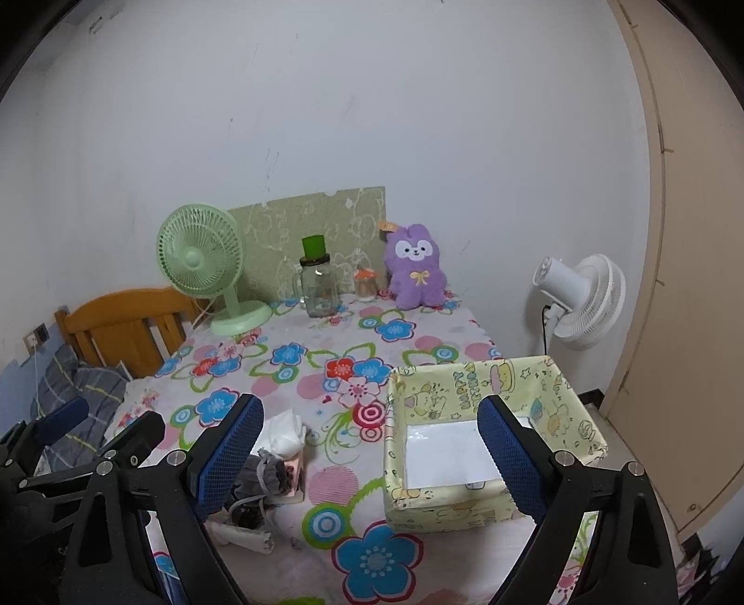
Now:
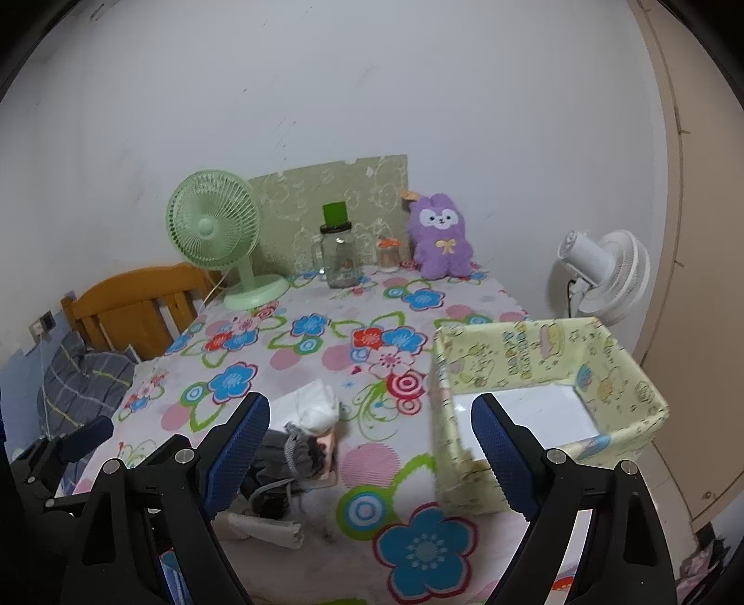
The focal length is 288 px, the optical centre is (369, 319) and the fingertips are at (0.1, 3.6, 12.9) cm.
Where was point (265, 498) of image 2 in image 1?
[242, 510]
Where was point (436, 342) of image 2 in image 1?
[389, 381]
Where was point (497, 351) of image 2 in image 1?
[448, 389]
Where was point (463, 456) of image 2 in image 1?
[396, 484]
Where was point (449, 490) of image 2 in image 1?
[388, 511]
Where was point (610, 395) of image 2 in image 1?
[558, 429]
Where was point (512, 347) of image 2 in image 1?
[463, 385]
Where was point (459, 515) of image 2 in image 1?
[406, 532]
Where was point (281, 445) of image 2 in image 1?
[254, 467]
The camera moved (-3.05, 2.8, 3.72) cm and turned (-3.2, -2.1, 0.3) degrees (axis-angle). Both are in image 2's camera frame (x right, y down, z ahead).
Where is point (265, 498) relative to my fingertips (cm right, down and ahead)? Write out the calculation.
In image 1: (242, 510)
Lens distortion: too large to triangulate
Estimated depth ≈ 19.6 cm
Right of the camera ≈ -8.8 cm
Down from the camera ≈ 15.1 cm
Offset = (right, down, depth) - fingertips = (-8.8, 15.1, 19.6) - (0.1, 3.6, 12.9) = (-8.9, 11.5, 6.7) cm
Is that point where the fingertips would close? no
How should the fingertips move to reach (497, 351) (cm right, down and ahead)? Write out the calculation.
In image 1: (448, 389)
Lens distortion: too large to triangulate
Estimated depth ≈ 27.3 cm
Right of the camera ≈ 13.1 cm
Down from the camera ≈ 3.3 cm
Offset = (right, down, depth) - fingertips = (13.1, 3.3, 27.3) - (0.1, 3.6, 12.9) = (13.0, -0.3, 14.4) cm
Is that point where the fingertips would close? no
